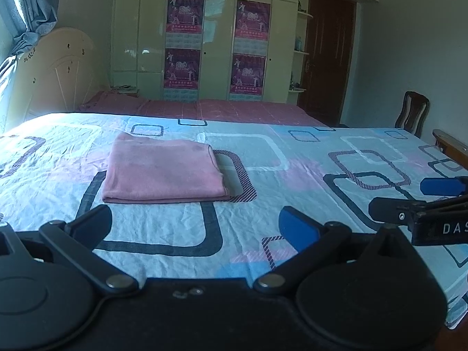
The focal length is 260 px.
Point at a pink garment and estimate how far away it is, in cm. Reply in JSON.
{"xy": [147, 170], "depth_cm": 50.9}
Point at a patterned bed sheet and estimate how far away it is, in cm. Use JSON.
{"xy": [42, 173], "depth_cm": 50.0}
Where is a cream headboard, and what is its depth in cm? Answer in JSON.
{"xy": [59, 74], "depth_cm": 137.9}
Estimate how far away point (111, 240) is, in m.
0.357
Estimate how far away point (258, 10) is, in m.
2.473
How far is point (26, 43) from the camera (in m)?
0.953
